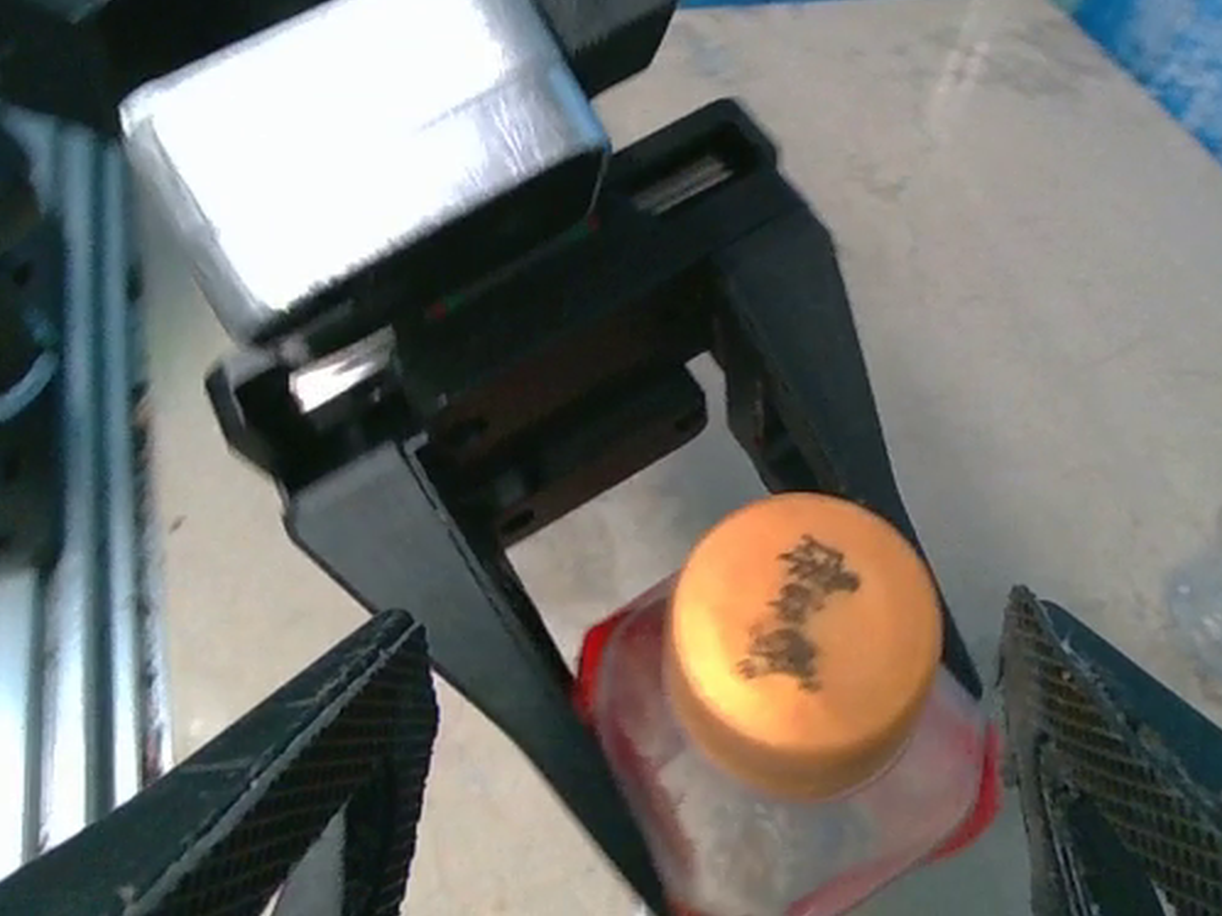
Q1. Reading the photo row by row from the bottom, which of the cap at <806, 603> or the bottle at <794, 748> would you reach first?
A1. the bottle

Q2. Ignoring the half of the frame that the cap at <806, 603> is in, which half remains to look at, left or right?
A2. left

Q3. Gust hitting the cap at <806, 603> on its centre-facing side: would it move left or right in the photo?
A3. right

